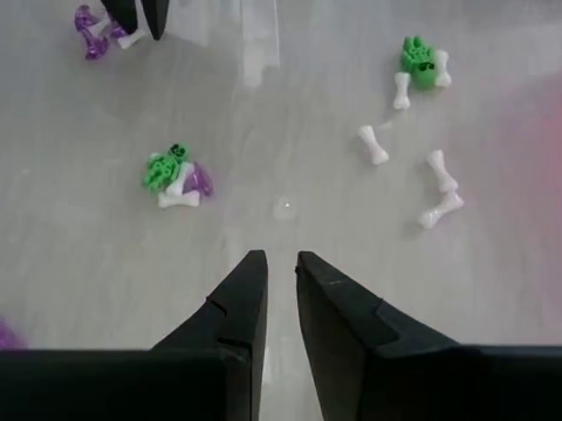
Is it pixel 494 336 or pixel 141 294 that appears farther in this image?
pixel 141 294

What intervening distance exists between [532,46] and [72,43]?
0.32 metres

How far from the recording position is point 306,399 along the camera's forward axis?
0.17m

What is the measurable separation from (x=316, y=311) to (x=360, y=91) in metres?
0.18

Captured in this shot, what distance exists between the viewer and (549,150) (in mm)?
206

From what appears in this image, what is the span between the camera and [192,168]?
22.0 cm

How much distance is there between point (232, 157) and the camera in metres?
0.23

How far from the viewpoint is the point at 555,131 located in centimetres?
21.0

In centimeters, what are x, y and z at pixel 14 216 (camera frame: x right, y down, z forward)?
(-16.9, 0.4, 22.8)

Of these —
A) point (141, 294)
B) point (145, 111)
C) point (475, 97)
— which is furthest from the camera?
point (145, 111)

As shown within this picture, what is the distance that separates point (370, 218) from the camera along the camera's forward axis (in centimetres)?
20.2

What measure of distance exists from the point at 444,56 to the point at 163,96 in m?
0.18

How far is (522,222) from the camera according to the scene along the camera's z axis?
19.3cm

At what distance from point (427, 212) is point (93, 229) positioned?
187 mm

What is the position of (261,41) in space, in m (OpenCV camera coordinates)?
(-0.014, -0.117, 0.263)

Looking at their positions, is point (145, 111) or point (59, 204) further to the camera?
point (145, 111)

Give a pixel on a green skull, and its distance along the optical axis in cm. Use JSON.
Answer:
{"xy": [419, 59], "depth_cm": 22.8}

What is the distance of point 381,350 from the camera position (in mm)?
60
